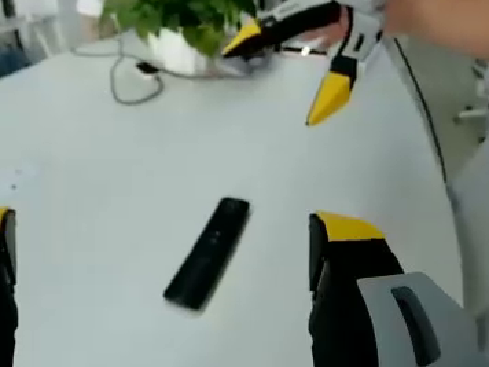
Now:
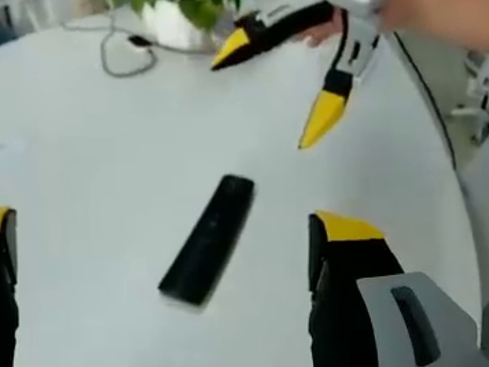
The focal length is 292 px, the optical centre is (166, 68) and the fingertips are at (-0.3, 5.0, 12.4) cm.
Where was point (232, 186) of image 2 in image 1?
[231, 206]
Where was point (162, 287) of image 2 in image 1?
[167, 295]
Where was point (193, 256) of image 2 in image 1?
[196, 266]
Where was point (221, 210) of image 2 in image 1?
[220, 228]
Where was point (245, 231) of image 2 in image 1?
[241, 245]
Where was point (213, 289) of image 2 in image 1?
[211, 294]
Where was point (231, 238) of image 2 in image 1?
[228, 251]
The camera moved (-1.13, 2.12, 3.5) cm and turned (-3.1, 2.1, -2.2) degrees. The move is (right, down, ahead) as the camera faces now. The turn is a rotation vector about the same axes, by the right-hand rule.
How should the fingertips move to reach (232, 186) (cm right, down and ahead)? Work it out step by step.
Same point in image 1: (231, 206)
Lens distortion: noticeable, but triangulation still works here
Without the rotation = (231, 206) rotated by (3.1, -2.1, 2.2) degrees = (214, 188)
Disparity in x = 214 - 232 = -18 px
Pixels from centre = 214 - 166 = 48 px
Depth = (focal length × move right - pixels from centre × move ahead) / disparity = (292 × (-1.13) - 48 × 3.5) / (-18) = (-329.96 - 168) / (-18) = -497.96 / (-18) = 27.7 cm
Right of the camera ≈ 6.8 cm
Down from the camera ≈ 12.1 cm
Offset = (right, down, depth) - fingertips = (6.8, 12.1, 27.7) - (-0.3, 5.0, 12.4) = (7.1, 7.1, 15.3) cm
If I closed now, would that point be between the fingertips? no
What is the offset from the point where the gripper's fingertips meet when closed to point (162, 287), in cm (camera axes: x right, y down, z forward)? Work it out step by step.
Same point in image 1: (167, 295)
Lens distortion: too large to triangulate
Depth ≈ 17.6 cm
Right of the camera ≈ -0.3 cm
Down from the camera ≈ 16.7 cm
Offset = (right, down, depth) - fingertips = (-0.3, 16.7, 17.6) - (-0.3, 5.0, 12.4) = (0.0, 11.7, 5.2) cm
If I closed now, would that point be between the fingertips? no
